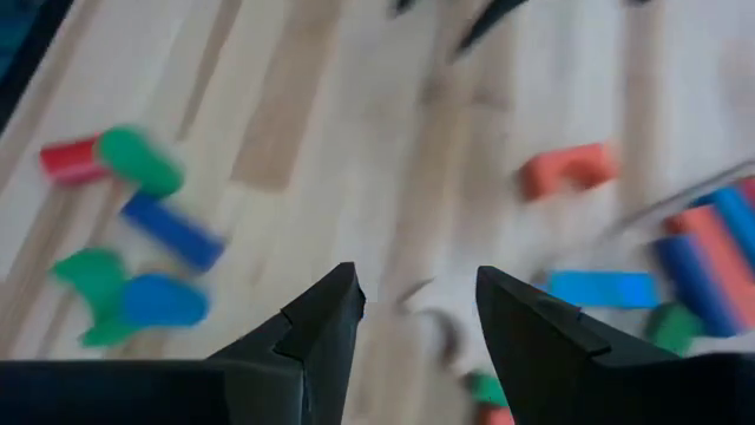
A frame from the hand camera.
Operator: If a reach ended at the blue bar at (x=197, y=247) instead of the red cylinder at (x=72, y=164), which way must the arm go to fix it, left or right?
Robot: left
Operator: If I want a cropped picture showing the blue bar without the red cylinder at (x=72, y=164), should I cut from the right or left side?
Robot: left
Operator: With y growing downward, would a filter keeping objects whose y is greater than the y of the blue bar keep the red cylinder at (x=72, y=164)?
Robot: no
